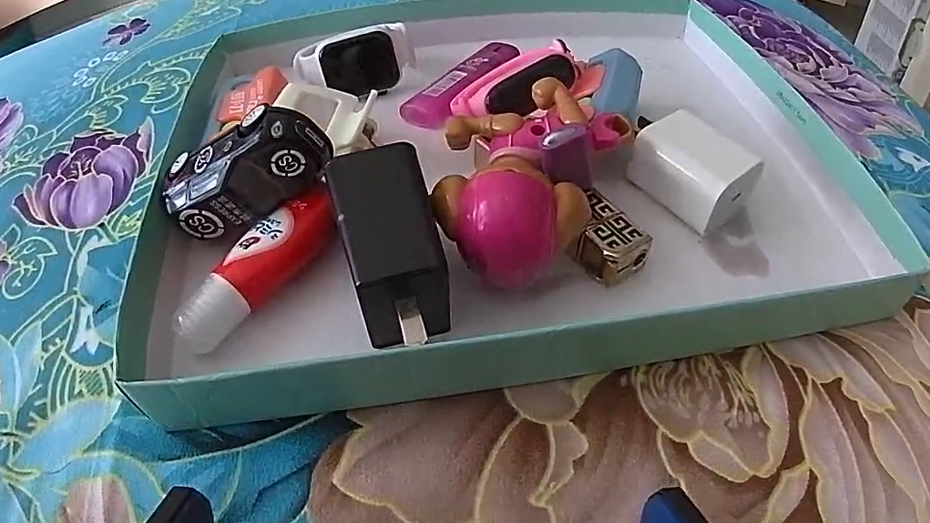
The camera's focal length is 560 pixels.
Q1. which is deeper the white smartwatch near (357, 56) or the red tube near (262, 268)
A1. The white smartwatch

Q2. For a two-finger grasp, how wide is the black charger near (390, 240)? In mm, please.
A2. 26 millimetres

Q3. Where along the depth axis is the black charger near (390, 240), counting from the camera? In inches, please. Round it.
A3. 6 inches

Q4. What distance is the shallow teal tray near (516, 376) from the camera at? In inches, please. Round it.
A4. 6 inches

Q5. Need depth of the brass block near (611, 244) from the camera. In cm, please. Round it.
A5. 18 centimetres

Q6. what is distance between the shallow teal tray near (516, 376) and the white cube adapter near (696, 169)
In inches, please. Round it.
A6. 4 inches

